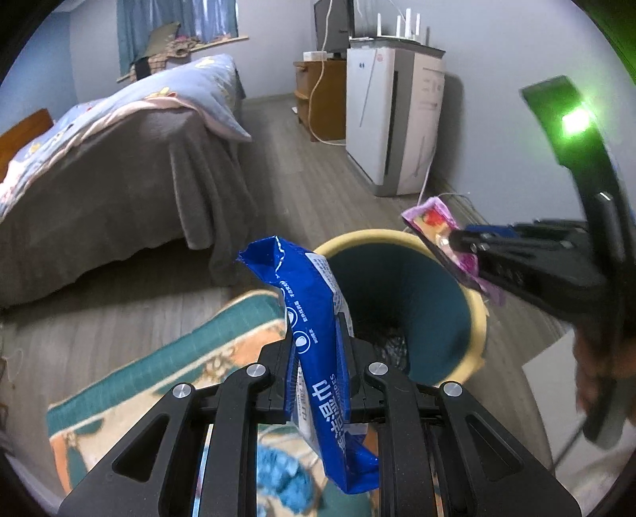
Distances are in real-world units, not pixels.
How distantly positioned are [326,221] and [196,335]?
60.5 centimetres

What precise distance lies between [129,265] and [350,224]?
2.635 ft

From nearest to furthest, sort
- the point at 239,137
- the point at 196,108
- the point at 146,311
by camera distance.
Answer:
the point at 196,108 → the point at 239,137 → the point at 146,311

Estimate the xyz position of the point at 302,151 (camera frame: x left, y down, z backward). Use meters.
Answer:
(0.085, -0.593, -1.215)

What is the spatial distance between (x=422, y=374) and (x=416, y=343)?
2.60 inches

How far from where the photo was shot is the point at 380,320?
49.1cm

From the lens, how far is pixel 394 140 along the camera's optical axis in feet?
2.400

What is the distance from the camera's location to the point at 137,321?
55.0cm

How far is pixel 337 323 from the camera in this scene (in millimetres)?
105

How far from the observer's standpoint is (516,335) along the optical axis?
1.589 feet

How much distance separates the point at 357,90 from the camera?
0.769 meters

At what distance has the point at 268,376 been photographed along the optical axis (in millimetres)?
73

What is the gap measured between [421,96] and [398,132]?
6.29 inches

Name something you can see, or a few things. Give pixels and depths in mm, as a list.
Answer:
- blue wrapper (307,302): 105 mm

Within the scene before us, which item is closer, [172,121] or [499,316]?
[172,121]

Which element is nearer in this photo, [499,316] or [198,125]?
[198,125]

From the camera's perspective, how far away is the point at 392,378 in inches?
2.69

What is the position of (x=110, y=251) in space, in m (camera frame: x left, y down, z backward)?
(0.587, -0.031, -0.506)
